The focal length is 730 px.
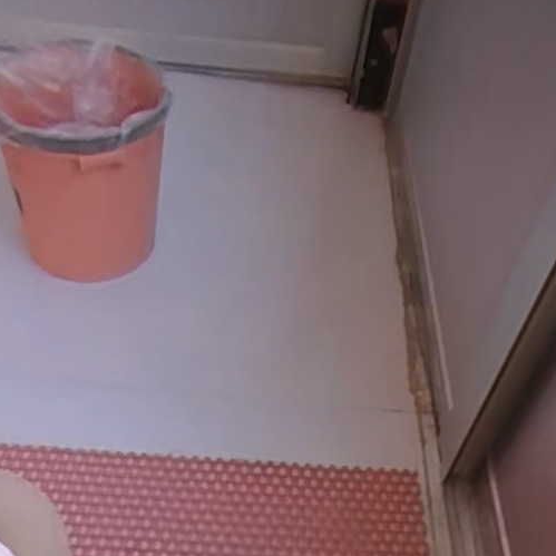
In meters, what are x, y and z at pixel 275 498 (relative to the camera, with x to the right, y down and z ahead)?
(-0.003, 0.262, 0.873)

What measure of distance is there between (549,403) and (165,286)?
3.818 ft

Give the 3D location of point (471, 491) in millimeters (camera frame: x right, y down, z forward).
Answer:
(233, 257, 887)

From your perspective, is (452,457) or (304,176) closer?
(452,457)

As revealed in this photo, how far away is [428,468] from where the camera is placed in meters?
0.936

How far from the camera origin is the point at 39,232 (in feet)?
3.162

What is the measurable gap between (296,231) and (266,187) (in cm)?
11.2

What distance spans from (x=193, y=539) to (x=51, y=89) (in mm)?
593

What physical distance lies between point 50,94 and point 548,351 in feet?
2.256

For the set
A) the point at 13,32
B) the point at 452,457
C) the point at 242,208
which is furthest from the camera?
the point at 242,208

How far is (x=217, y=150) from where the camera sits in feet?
4.818

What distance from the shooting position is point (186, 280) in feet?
5.784

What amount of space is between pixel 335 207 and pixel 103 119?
645mm

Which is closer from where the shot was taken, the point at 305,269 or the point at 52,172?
the point at 52,172

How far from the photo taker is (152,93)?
3.030 ft

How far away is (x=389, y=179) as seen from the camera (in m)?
1.367

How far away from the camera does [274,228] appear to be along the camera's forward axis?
157.4 centimetres

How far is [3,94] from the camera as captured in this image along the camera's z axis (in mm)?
933

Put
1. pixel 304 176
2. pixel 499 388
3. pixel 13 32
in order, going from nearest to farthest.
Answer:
1. pixel 499 388
2. pixel 13 32
3. pixel 304 176

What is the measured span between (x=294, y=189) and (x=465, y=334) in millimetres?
595

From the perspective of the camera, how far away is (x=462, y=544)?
0.862 meters

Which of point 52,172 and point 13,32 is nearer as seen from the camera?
point 52,172

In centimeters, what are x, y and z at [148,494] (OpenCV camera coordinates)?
(-15.0, 25.1, 85.3)
